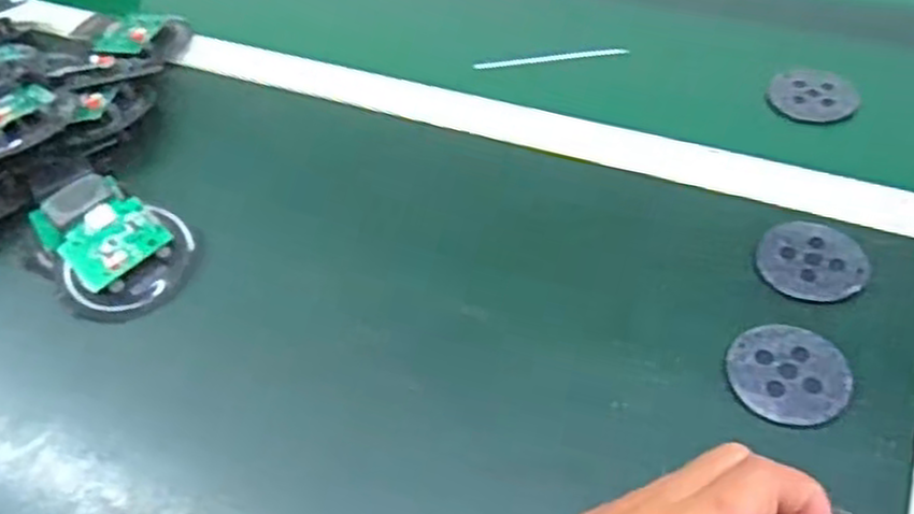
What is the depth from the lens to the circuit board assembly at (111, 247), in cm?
53.1
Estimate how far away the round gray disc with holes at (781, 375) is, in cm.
42.6
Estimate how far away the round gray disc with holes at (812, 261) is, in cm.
47.3
